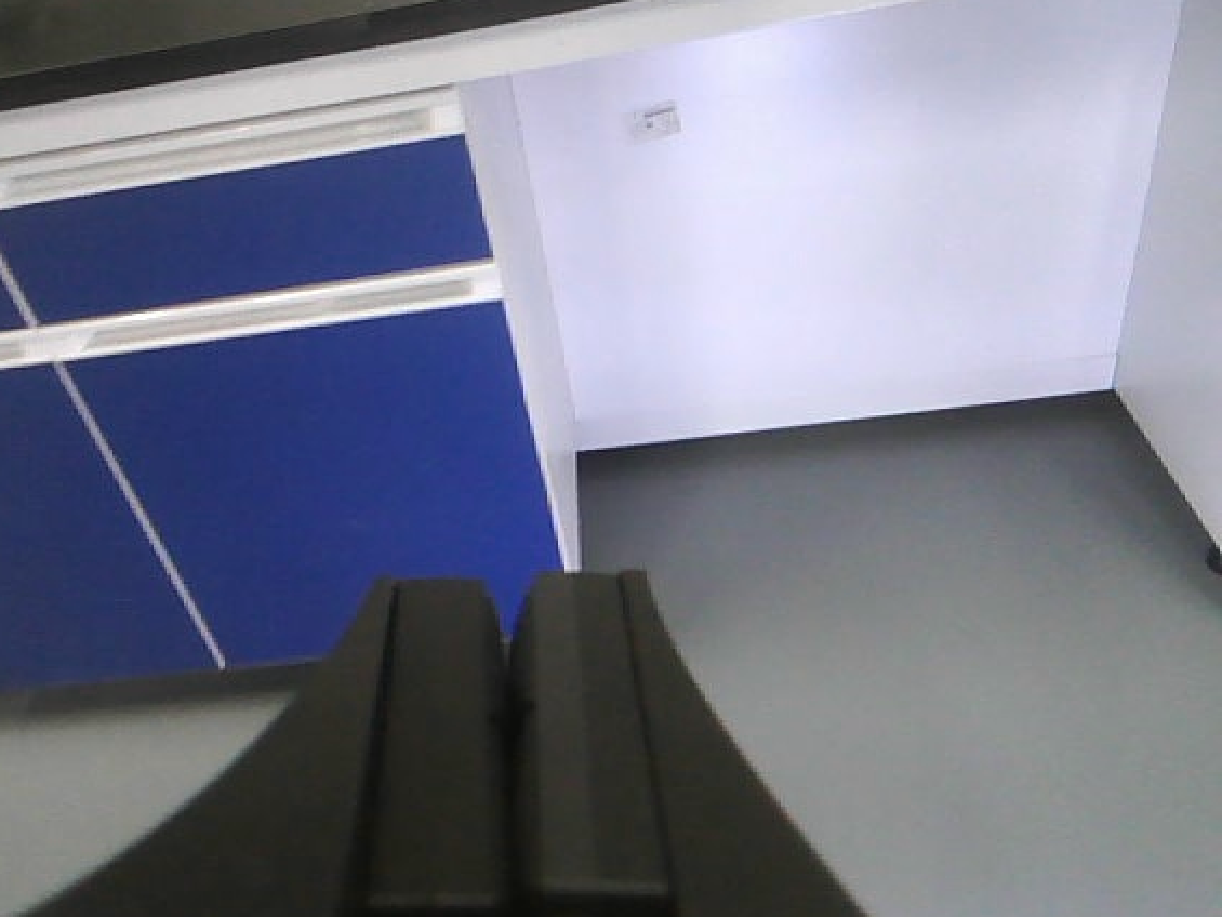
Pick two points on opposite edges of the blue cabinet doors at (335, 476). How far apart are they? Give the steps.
True size ≈ 38.4 cm
Edges: (151, 520), (528, 432)
Size in the image = √((528 − 151)² + (520 − 432)²) = 387 px
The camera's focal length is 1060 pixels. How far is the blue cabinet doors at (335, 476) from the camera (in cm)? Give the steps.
Distance from the camera = focal length × true size ÷ size in the image = 1060 × 38.4 ÷ 387 = 105.2 cm
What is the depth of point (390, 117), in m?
0.769
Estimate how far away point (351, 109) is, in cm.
76.3
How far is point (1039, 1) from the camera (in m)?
1.036
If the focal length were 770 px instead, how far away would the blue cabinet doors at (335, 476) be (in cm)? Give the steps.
Distance from the camera = focal length × true size ÷ size in the image = 770 × 38.4 ÷ 387 = 76.4 cm
